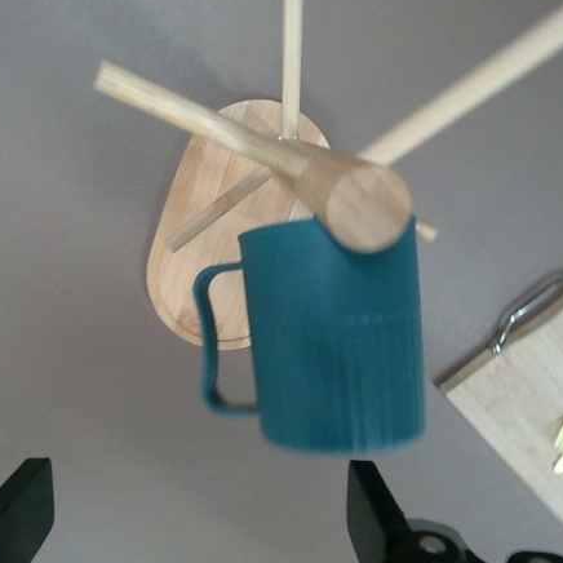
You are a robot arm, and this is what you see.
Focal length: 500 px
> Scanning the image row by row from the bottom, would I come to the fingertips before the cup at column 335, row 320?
yes
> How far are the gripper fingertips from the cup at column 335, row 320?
3 in
